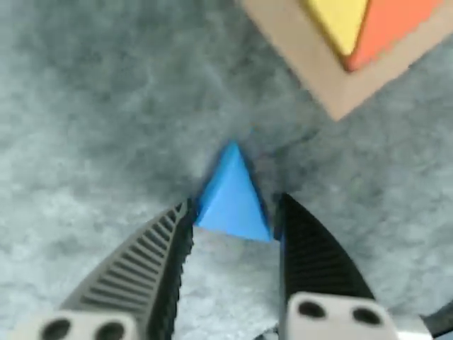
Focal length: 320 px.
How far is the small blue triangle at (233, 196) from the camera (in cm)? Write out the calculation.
Physical size: about 2.1 cm
Edge pixels: (199, 208), (255, 190)
Apparent size = sqrt((255 - 199)^2 + (208 - 190)^2) = 59 px
Distance = focal length * physical size / apparent size = 320 * 2.1 / 59 = 11.4 cm
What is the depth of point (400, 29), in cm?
8.0
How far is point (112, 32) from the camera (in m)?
0.082
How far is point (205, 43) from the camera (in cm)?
8.6
